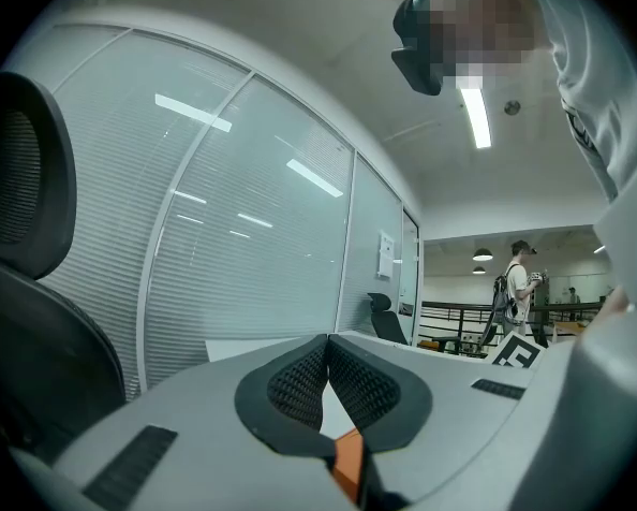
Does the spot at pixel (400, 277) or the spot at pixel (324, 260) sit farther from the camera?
spot at pixel (400, 277)
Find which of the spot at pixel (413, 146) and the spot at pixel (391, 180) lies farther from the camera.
spot at pixel (413, 146)
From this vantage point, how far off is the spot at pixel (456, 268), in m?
5.12
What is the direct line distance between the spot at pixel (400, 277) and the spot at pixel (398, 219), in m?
0.82
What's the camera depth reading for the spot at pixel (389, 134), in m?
2.27
